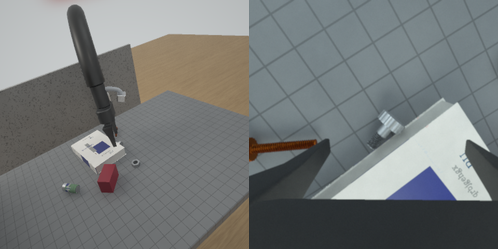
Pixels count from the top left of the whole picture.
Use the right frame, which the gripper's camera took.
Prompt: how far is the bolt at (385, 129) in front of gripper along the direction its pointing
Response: 2.1 cm from the fingertips.

